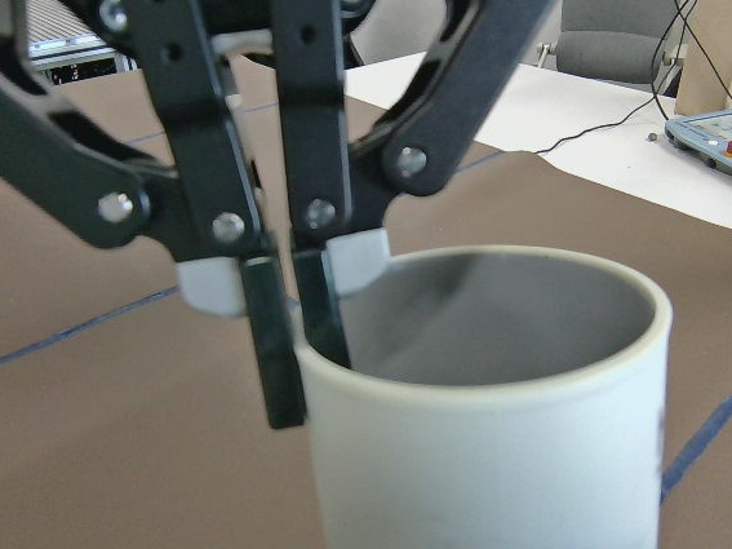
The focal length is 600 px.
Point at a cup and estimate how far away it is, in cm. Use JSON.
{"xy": [495, 416], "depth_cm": 10.4}
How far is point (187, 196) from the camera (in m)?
0.108
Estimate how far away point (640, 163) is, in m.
1.008
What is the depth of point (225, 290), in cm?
11.7
